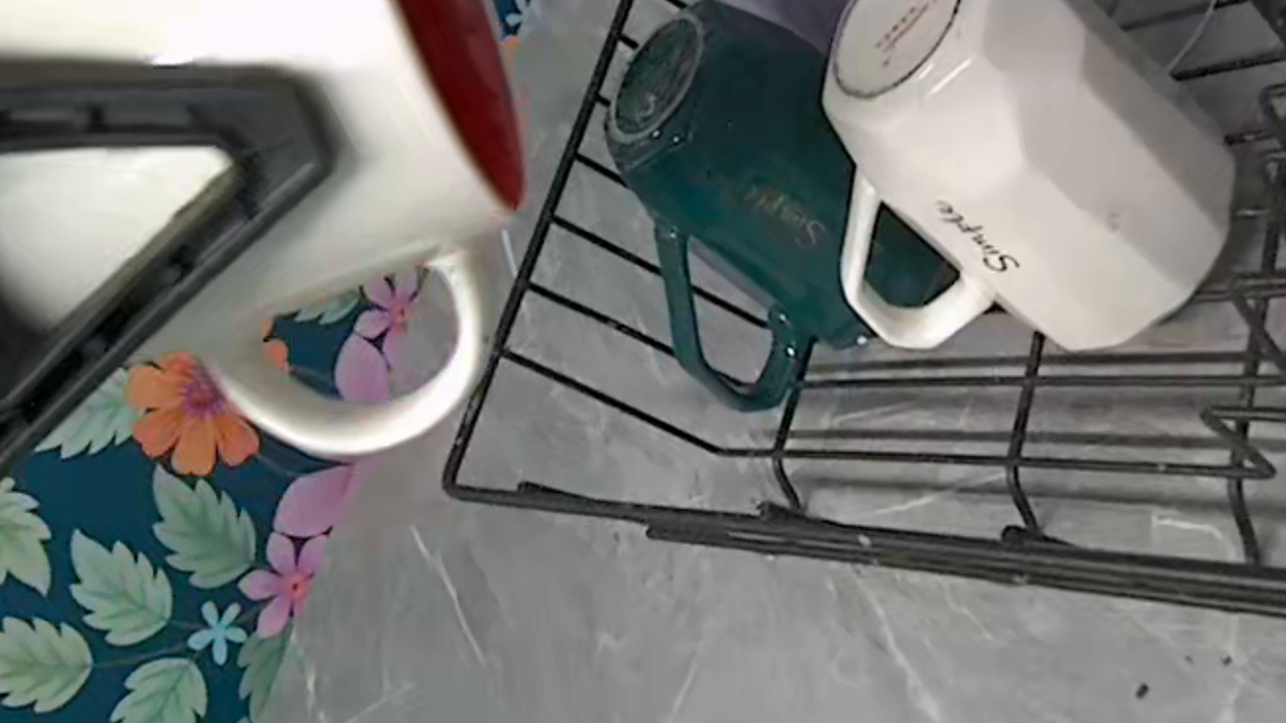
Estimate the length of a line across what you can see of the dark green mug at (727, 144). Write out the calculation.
True span ≈ 13.4 cm
Edge pixels: (689, 7), (793, 382)
Span in pixels = √((793 - 689)² + (382 - 7)²) = 389 px
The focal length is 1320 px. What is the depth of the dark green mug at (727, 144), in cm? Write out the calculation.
Distance = focal length · true span / span in pixels = 1320 · 13.4 / 389 = 45.5 cm
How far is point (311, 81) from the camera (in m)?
0.197
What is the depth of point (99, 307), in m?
0.198
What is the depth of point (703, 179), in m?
0.423
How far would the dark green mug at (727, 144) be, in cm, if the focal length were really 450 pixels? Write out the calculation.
Distance = focal length · true span / span in pixels = 450 · 13.4 / 389 = 15.5 cm
